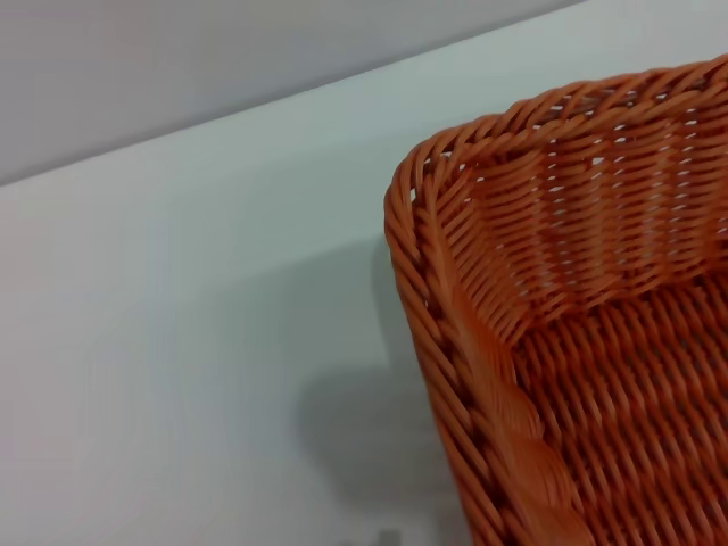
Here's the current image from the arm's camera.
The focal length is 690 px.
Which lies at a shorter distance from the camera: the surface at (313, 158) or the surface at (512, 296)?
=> Of the surface at (313, 158) and the surface at (512, 296), the camera is closer to the surface at (512, 296).
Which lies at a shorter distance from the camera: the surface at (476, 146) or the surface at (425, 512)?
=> Of the surface at (476, 146) and the surface at (425, 512), the camera is closer to the surface at (476, 146).
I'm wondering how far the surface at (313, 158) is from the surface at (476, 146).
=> Measured in 3D, the distance from the surface at (476, 146) to the surface at (313, 158) is 154 millimetres.
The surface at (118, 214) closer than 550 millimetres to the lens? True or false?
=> true
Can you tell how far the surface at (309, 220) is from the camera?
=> From the viewpoint of this photo, the surface at (309, 220) is 339 millimetres away.
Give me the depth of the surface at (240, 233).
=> The depth of the surface at (240, 233) is 341 millimetres.
